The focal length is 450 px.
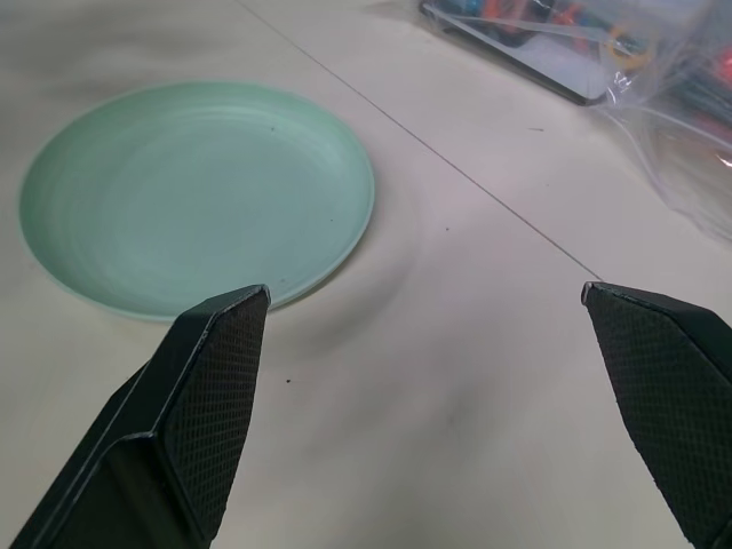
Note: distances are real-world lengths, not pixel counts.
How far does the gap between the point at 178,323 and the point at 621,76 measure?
43.1 cm

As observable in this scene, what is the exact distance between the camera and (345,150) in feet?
1.016

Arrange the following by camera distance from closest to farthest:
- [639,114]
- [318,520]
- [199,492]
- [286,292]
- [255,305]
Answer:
1. [199,492]
2. [255,305]
3. [318,520]
4. [286,292]
5. [639,114]

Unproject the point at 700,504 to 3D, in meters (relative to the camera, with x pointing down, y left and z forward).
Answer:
(0.035, -0.051, 0.067)

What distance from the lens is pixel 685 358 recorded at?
7.0 cm

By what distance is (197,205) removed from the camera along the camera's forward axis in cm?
27.6

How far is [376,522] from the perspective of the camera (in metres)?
0.181

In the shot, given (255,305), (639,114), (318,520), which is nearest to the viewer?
(255,305)

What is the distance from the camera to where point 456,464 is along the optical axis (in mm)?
205

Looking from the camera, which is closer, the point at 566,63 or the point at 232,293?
the point at 232,293

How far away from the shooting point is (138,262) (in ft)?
0.797

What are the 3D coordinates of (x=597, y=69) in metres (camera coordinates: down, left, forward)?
(-0.177, -0.205, 0.386)

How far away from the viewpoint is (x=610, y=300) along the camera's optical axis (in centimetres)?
9.3

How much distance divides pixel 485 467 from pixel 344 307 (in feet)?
0.344

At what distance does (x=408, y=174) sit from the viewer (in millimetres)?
327

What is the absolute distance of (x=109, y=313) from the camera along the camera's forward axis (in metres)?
0.226

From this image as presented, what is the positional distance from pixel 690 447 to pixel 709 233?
0.335 m

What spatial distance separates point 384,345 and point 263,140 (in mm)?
172

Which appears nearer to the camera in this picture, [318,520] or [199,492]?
[199,492]

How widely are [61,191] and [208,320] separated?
0.812 feet

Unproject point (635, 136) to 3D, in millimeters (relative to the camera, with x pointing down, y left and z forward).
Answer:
(-111, -221, 359)

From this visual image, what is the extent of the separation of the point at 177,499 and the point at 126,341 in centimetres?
17.9
